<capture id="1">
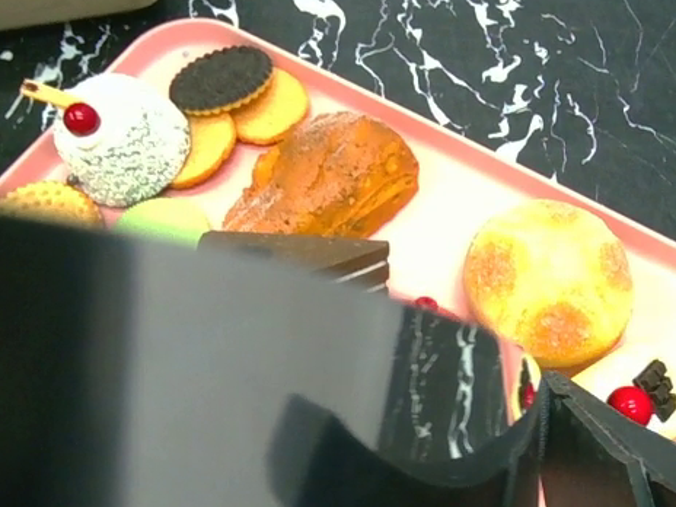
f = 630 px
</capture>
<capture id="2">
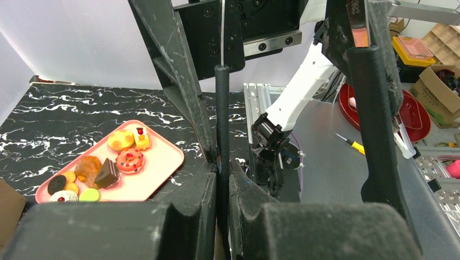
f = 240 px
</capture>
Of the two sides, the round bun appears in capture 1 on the right.
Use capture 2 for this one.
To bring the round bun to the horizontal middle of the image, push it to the right.
